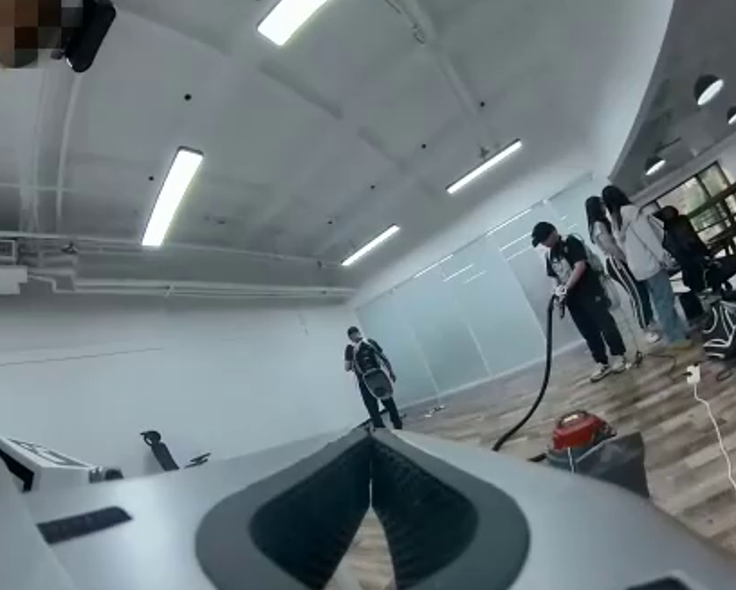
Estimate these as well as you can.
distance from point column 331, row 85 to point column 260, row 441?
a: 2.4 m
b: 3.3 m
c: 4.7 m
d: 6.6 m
c: 4.7 m
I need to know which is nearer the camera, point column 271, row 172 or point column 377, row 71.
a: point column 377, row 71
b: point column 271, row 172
a: point column 377, row 71
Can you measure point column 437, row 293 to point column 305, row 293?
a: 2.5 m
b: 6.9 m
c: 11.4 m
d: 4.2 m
a: 2.5 m
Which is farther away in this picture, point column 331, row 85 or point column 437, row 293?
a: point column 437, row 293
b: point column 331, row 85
a: point column 437, row 293
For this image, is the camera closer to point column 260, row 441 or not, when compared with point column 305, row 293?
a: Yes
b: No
a: Yes
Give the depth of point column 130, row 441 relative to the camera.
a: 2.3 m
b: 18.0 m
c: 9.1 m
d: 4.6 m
a: 2.3 m
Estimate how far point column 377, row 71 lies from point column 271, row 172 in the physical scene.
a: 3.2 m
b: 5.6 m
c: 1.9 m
c: 1.9 m
